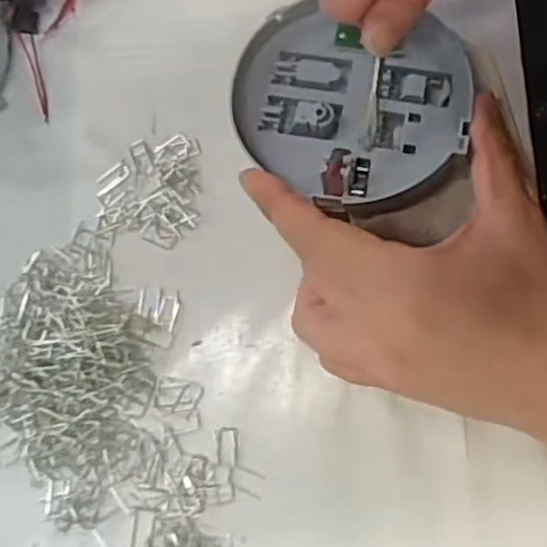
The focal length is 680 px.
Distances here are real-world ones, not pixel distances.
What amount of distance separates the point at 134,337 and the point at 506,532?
17.9 cm

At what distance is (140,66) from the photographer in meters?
0.339

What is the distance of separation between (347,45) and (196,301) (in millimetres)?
136

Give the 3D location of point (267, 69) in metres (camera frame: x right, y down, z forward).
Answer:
(-0.002, -0.094, 0.308)

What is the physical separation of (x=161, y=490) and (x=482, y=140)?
202 mm

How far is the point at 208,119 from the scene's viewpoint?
13.03 inches

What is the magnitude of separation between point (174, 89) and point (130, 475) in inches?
6.82

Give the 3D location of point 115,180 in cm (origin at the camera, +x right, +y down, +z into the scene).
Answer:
(-7.2, -4.6, 33.8)

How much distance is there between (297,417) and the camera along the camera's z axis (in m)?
0.316

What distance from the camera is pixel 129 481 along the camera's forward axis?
328mm

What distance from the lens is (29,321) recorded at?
13.01 inches

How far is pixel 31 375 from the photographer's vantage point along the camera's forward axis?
0.327 metres

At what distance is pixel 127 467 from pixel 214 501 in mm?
40

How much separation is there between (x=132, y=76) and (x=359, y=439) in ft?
0.655

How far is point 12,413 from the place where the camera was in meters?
0.334

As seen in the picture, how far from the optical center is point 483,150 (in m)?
0.269

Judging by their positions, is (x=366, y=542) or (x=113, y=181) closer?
(x=366, y=542)

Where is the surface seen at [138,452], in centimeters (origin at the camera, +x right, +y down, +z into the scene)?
(-5.4, 7.3, 32.7)

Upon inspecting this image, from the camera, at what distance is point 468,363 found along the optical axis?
0.799ft
